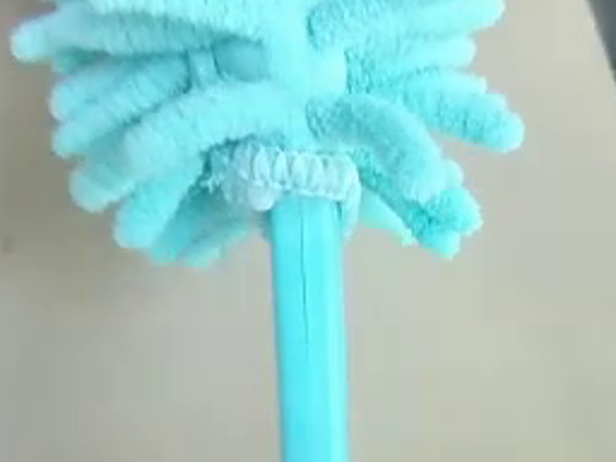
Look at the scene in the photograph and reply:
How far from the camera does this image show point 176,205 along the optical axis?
0.402ft

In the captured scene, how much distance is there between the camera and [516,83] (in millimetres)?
371

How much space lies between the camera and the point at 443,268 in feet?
1.11

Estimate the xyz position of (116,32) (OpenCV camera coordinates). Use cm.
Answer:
(-2.6, -2.8, 11.7)

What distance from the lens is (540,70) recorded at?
1.247ft

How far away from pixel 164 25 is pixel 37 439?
170mm

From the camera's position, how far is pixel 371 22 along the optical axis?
124 mm

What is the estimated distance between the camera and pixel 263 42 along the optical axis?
0.379 feet

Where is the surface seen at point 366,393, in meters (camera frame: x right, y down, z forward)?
(0.022, 0.059, 0.315)

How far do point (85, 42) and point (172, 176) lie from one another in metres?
0.02

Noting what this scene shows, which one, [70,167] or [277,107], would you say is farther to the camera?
[70,167]

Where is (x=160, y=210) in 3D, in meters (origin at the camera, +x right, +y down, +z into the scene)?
(-0.020, -0.003, 0.120)

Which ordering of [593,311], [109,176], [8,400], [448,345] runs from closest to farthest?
[109,176] < [8,400] < [448,345] < [593,311]

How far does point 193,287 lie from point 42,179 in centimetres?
6.1

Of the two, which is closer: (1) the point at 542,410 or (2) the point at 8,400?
(2) the point at 8,400

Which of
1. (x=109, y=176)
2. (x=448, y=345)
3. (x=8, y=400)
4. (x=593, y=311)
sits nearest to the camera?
(x=109, y=176)

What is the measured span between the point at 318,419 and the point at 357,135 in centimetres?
4.0

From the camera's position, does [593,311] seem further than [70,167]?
Yes

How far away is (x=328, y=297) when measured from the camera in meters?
0.12

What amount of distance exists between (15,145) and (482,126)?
165 millimetres

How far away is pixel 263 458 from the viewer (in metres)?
0.29

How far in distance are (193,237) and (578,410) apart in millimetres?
299

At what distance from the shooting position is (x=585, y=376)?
1.261ft
